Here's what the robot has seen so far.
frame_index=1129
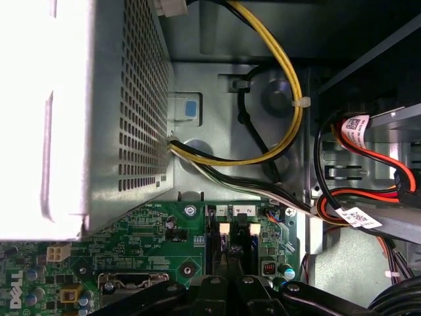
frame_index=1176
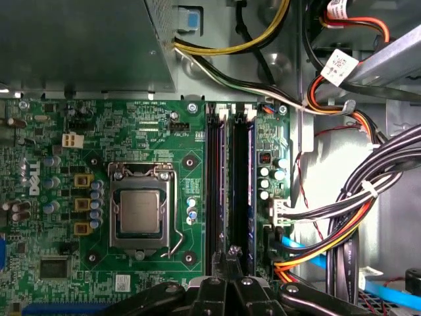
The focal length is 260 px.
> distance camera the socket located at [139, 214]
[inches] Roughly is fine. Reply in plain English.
The z-distance from the camera to the socket located at [139, 214] is 8 inches.
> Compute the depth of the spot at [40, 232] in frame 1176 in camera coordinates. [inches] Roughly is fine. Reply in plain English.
In camera coordinates, the spot at [40, 232] in frame 1176 has a depth of 8 inches.
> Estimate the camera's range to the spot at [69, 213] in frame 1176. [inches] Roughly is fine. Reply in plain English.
From where the picture was taken, the spot at [69, 213] in frame 1176 is about 8 inches away.
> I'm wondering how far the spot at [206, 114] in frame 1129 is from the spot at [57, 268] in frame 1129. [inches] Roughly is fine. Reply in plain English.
Taking depth into account, the spot at [57, 268] in frame 1129 and the spot at [206, 114] in frame 1129 are 6 inches apart.
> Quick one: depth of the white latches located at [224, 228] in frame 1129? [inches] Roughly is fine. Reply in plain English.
The white latches located at [224, 228] in frame 1129 lies at roughly 7 inches from the camera.
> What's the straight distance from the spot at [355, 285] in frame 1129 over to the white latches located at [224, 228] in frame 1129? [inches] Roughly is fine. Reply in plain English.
The actual distance between the spot at [355, 285] in frame 1129 and the white latches located at [224, 228] in frame 1129 is close to 5 inches.
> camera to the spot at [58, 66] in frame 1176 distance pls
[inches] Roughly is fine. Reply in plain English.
Looking through the camera, the spot at [58, 66] in frame 1176 is about 6 inches away.
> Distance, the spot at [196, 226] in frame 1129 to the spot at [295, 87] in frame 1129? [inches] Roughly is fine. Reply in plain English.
A string stretched from the spot at [196, 226] in frame 1129 to the spot at [295, 87] in frame 1129 would measure 5 inches.
